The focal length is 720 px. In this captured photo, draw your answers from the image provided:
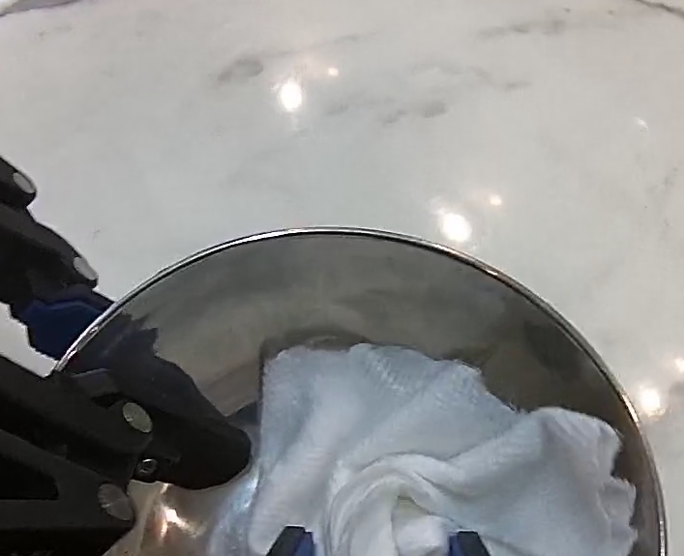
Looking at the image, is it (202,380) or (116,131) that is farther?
(116,131)

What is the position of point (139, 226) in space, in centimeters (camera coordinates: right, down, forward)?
(-7.1, -1.9, 24.9)

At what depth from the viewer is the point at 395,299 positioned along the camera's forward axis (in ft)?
0.517

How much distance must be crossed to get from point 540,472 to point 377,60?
21.6 centimetres

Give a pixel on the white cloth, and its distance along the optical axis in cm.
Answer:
(444, 441), 14.5 cm

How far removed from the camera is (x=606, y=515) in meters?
0.119

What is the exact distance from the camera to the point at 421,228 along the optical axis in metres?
0.251

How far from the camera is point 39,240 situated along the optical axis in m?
0.148

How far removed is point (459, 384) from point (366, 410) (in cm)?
2.1

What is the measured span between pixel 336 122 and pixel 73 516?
20.9 cm

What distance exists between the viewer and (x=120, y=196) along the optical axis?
25.8cm

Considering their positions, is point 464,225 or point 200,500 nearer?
point 200,500

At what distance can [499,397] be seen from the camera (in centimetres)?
14.8

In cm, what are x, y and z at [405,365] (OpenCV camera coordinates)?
(1.4, 1.9, 15.8)

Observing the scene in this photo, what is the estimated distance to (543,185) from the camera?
0.264 m

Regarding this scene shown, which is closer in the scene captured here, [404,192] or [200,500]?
[200,500]

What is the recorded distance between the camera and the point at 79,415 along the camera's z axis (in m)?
0.115

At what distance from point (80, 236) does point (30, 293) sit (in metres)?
0.105
